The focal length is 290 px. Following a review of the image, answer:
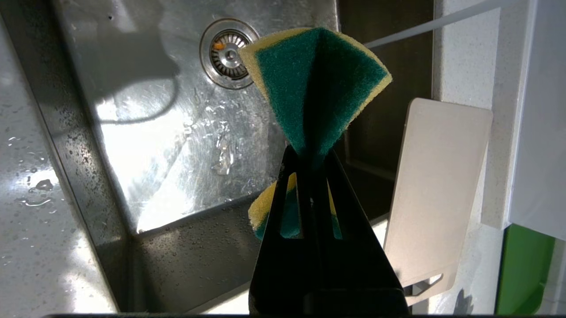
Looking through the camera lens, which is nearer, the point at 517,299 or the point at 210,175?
the point at 210,175

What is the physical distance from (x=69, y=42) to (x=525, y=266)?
1129 millimetres

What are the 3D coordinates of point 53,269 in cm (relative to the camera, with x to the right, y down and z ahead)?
(-18.1, 8.4, 22.4)

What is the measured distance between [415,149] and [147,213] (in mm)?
441

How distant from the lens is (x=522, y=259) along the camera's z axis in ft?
2.511

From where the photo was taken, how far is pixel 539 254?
2.697 feet

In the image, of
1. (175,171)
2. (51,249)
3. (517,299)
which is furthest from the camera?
(517,299)

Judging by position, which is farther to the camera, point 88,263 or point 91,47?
point 91,47

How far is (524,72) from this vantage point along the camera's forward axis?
491 mm

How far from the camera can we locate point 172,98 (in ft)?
1.515

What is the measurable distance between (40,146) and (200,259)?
0.261 meters

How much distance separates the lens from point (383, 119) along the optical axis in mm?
563

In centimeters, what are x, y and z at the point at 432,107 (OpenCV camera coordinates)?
(22.9, -8.6, 44.3)

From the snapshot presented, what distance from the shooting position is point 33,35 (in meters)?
0.269

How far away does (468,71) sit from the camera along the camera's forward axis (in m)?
0.481

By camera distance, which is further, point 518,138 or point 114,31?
point 518,138

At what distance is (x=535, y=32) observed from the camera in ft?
1.571

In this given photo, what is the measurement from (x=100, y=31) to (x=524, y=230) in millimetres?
989

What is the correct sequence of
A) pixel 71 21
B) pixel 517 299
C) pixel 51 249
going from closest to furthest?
pixel 51 249, pixel 71 21, pixel 517 299

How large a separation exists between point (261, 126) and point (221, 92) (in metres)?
0.100

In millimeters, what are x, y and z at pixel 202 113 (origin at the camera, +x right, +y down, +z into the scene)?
(-138, -84, 491)

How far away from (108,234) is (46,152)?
0.445 ft

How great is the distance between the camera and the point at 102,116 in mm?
415
